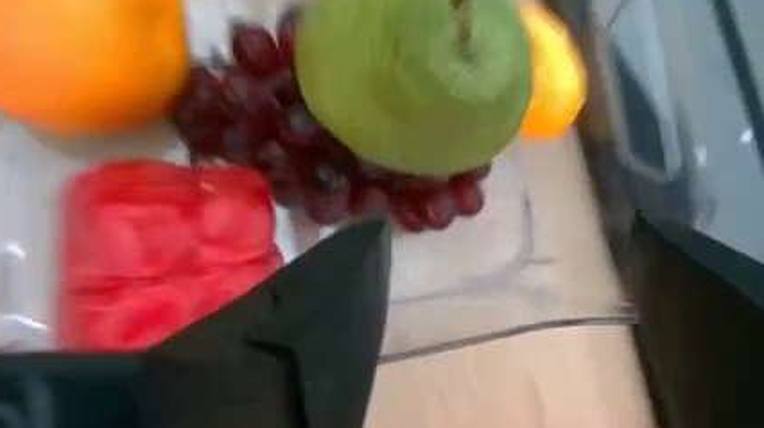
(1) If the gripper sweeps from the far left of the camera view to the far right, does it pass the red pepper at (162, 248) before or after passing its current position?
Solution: before
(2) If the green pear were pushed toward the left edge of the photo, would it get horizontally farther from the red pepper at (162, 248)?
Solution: no
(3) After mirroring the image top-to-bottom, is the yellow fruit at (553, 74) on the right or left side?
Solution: right
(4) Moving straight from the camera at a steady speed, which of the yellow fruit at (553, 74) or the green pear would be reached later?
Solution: the yellow fruit
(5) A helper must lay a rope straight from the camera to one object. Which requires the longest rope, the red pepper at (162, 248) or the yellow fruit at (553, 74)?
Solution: the yellow fruit
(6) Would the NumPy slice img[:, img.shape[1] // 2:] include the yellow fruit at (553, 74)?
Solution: yes
